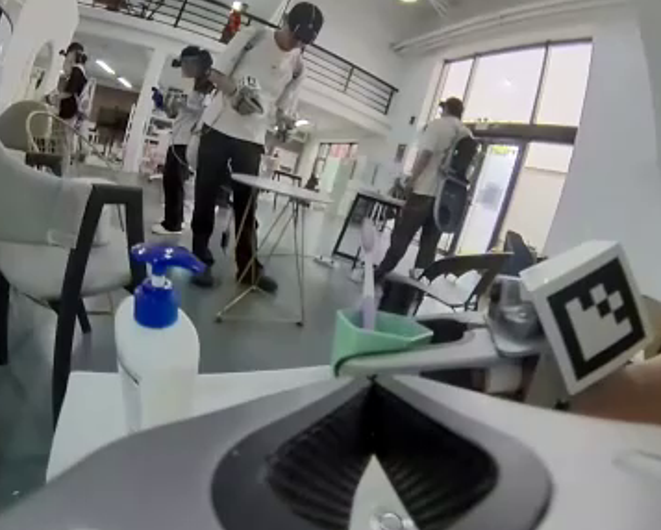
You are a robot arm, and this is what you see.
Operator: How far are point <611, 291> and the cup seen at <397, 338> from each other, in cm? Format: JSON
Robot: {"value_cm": 12.9}
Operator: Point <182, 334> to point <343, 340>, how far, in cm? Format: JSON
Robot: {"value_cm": 10.9}
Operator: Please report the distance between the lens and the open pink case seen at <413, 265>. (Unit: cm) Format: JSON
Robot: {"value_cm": null}
